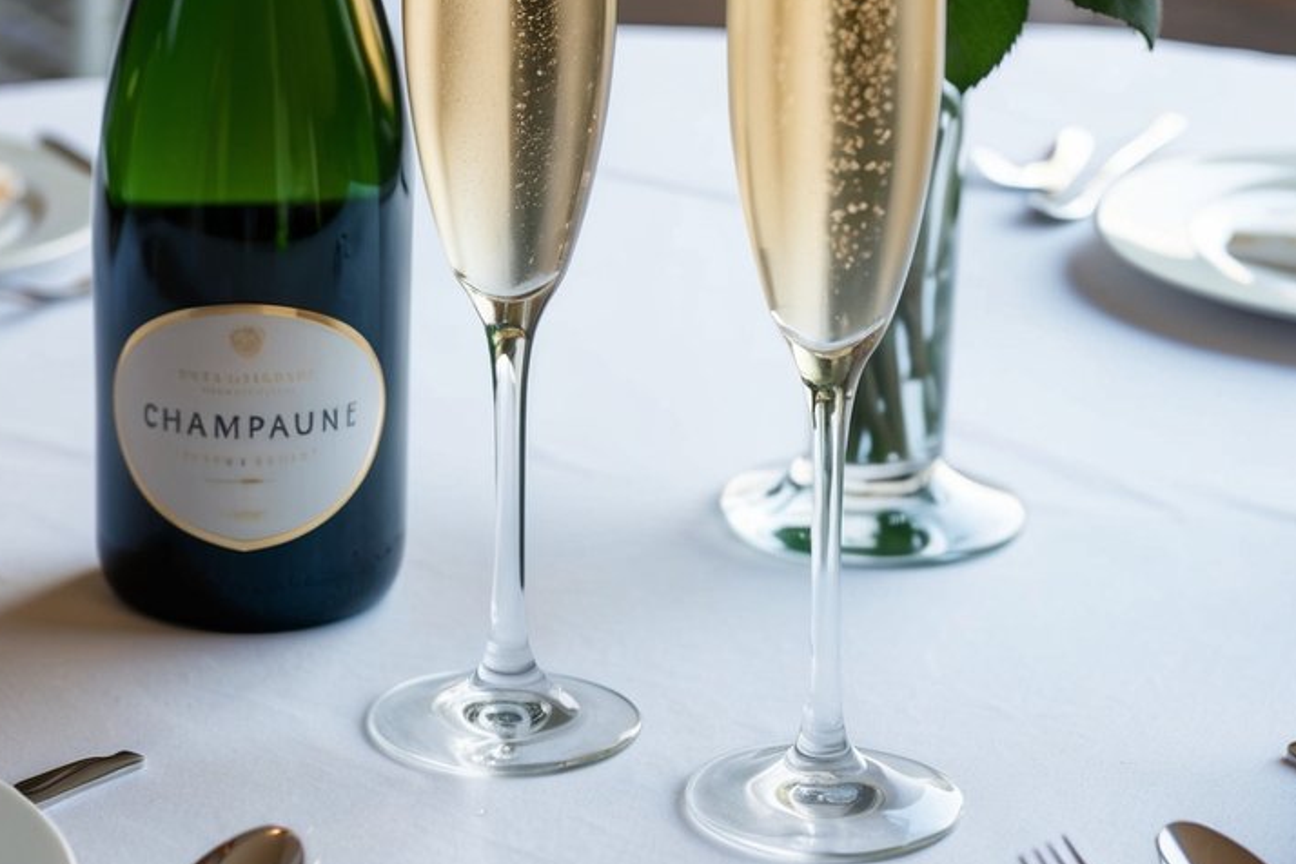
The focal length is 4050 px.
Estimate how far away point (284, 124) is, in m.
1.15
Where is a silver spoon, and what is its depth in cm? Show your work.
Location: (1111, 171)
Edge pixels: (1042, 216), (1182, 117)
Span in the image = sqrt((1182 - 1042)**2 + (216 - 117)**2) = 171 px
True span ~ 6.0 cm
Depth = focal length * true span / span in the image = 4050 * 6.0 / 171 = 142.1 cm
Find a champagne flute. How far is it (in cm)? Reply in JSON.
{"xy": [835, 196], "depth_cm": 98.0}
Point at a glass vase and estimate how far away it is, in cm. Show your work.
Location: (895, 423)
Edge pixels: (859, 561), (961, 97)
Span in the image = sqrt((961 - 859)**2 + (561 - 97)**2) = 475 px
True span ~ 13.8 cm
Depth = focal length * true span / span in the image = 4050 * 13.8 / 475 = 117.7 cm
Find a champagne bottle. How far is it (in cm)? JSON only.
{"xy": [253, 157], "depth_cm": 113.8}
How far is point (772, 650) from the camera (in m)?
1.10
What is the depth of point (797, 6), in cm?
97.8
